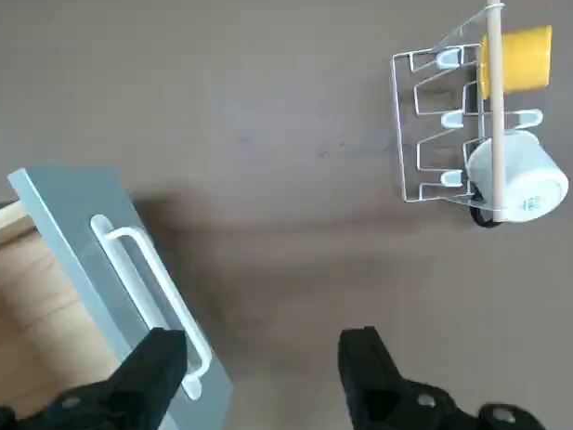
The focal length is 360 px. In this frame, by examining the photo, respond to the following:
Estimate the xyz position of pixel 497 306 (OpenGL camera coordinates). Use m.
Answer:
(0.362, -0.158, -0.608)

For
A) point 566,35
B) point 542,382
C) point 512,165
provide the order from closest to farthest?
point 512,165
point 566,35
point 542,382

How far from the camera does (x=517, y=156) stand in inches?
17.53

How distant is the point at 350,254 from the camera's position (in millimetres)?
599

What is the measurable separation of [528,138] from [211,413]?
0.526 meters

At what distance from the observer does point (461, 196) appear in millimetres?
576

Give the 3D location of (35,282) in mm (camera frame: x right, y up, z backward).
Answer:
(-304, -82, -432)

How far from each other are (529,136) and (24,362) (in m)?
0.729

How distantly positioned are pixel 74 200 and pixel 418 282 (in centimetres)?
51.7

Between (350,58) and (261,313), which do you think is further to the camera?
(261,313)

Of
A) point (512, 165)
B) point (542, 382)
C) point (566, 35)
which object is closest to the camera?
point (512, 165)

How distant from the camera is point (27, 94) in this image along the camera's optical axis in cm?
56.8

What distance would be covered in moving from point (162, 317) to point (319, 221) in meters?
0.310

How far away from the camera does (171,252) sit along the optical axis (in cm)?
60.2

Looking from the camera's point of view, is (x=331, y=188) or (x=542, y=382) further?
(x=542, y=382)

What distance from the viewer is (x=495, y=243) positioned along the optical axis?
1.941 feet

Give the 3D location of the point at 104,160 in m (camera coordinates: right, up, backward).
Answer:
(-0.295, 0.089, -0.582)

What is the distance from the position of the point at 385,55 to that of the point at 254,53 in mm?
201

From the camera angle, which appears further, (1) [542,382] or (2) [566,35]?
(1) [542,382]

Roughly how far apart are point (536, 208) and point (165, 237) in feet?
1.774

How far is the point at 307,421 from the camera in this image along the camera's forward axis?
0.647 meters

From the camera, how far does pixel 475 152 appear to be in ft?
1.610

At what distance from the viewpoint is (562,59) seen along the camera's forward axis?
54.6 cm
